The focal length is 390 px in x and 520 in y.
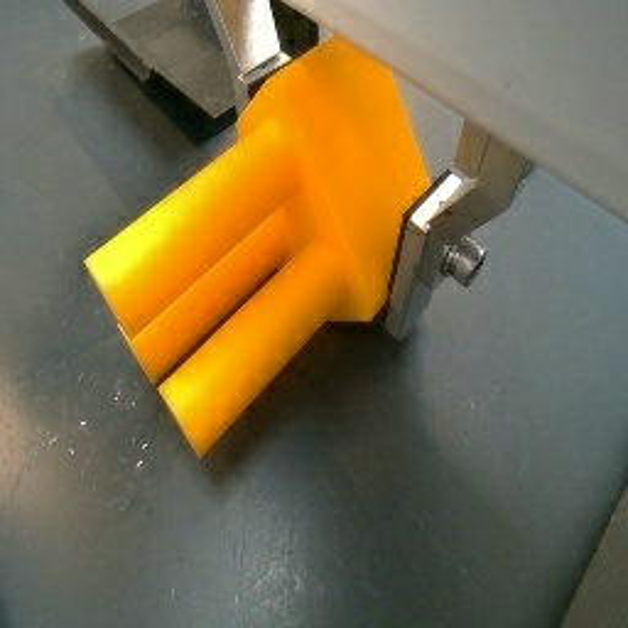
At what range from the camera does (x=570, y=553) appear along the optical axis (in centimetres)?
11.0

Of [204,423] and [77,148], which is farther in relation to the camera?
[77,148]

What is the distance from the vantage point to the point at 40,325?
152 millimetres

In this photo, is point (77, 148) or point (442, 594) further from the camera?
point (77, 148)

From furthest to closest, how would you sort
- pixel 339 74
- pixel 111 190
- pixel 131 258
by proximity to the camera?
pixel 111 190, pixel 339 74, pixel 131 258

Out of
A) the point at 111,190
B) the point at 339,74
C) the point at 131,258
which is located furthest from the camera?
the point at 111,190

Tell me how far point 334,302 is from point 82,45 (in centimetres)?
24.9

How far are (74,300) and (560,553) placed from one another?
0.18 m

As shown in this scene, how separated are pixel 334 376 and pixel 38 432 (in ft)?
0.34

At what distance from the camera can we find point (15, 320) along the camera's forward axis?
153mm

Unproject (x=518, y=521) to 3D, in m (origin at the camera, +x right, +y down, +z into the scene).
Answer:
(0.064, 0.046, 0.115)

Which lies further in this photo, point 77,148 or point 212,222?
point 77,148

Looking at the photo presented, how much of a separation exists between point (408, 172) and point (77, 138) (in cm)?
18.2

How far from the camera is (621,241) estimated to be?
165 millimetres

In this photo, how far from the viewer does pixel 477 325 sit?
5.79 inches

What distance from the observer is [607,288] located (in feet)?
0.50

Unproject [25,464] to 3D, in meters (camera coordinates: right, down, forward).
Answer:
(-0.093, 0.037, 0.126)

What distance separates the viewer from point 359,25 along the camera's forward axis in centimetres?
7.0

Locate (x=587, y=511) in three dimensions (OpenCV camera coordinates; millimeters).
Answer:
(85, 44, 115)

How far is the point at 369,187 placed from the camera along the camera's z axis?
0.392 ft

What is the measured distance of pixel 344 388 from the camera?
136mm

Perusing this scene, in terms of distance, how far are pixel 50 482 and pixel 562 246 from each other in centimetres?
20.8

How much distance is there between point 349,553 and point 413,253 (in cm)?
6.8
